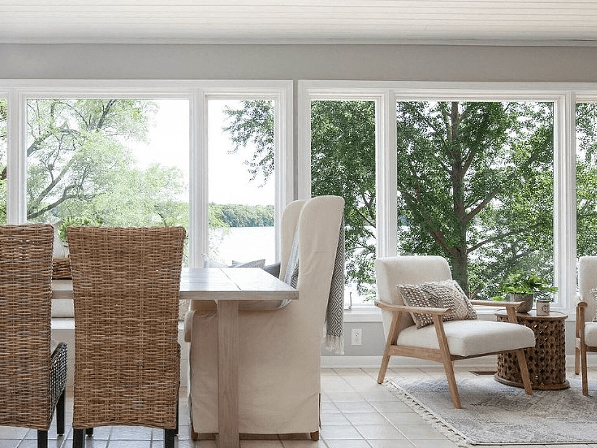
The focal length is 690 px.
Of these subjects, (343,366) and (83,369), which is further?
(343,366)

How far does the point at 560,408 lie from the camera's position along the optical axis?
395 cm

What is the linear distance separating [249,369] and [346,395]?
1120 mm

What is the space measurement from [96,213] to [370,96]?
221 cm

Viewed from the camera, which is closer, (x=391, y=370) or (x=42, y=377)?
(x=42, y=377)

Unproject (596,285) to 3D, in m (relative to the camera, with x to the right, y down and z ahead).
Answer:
(2.01, 0.41, 4.77)

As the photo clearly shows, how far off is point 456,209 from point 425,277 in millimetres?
839

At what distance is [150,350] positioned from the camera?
2.79 meters

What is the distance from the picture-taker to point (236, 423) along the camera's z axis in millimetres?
3077

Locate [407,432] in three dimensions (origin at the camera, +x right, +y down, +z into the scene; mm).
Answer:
(535, 1025, 3441)

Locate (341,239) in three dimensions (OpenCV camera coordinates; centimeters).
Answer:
(21, 8, 348)

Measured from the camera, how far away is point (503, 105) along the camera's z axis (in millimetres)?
5355

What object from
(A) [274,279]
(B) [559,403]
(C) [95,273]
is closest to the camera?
(C) [95,273]

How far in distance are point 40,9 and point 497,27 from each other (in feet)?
10.1

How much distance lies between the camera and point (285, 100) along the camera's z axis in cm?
506

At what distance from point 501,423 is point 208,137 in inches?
111

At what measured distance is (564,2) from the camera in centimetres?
452

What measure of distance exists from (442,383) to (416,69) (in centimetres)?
227

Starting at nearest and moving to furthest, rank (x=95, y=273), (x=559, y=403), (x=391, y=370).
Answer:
(x=95, y=273) < (x=559, y=403) < (x=391, y=370)

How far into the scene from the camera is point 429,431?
3.46 meters

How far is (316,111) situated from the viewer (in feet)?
17.0

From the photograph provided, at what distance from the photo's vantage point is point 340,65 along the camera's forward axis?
511cm
